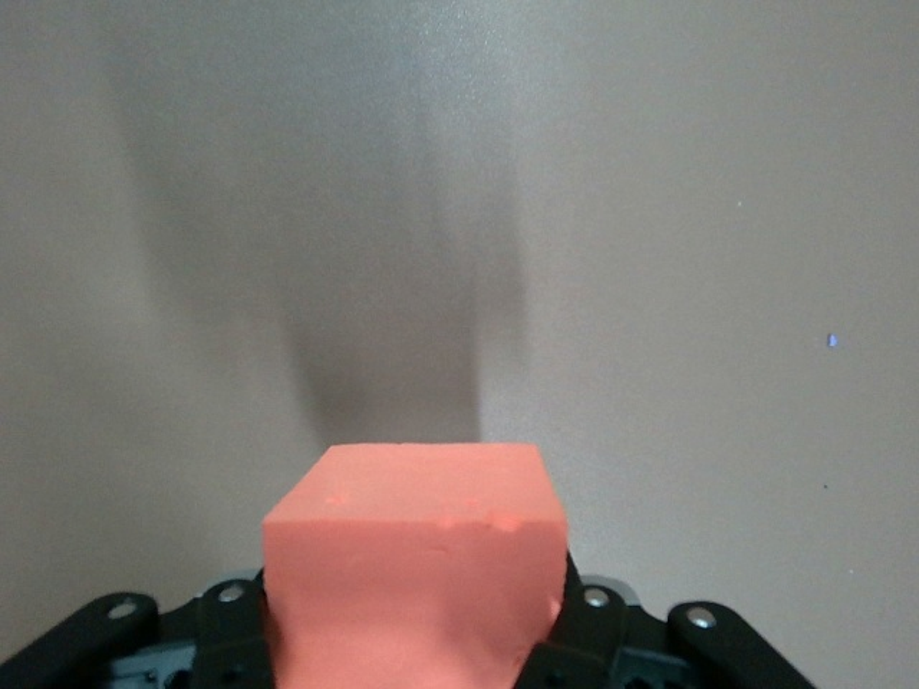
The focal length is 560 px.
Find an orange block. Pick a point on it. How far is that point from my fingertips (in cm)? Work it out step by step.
Where the fingertips would meet: pixel (429, 561), depth ≈ 16.4 cm
Orange block: pixel (417, 556), depth ≈ 11.0 cm
Forward = object depth - fingertip depth = 11.0 - 16.4 = -5.4 cm
Right of the fingertips ≈ 0.1 cm
Down from the fingertips ≈ -2.2 cm
Total distance = sqrt(forward^2 + right^2 + down^2) = sqrt((-5.4)^2 + 0.1^2 + (-2.2)^2) = 5.8 cm
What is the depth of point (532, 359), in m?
0.232
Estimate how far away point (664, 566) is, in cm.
24.8
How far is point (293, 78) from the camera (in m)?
0.213
